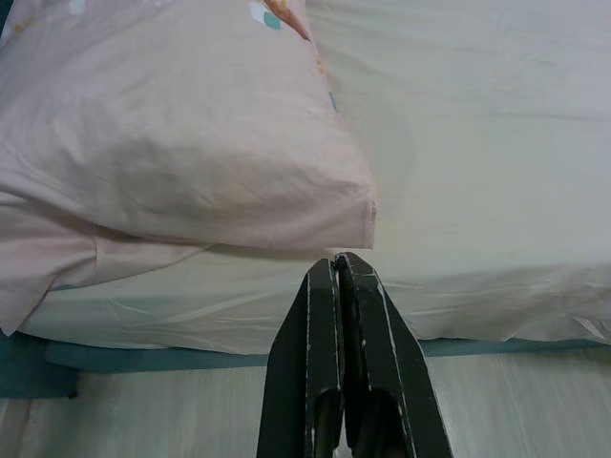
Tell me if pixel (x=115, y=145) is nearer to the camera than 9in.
no
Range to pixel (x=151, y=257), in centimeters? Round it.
39cm
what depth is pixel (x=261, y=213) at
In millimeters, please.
339mm
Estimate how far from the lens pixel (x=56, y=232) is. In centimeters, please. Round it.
36cm
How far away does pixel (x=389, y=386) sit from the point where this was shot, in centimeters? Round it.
6cm
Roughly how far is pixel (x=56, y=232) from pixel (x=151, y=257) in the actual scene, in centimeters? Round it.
9cm
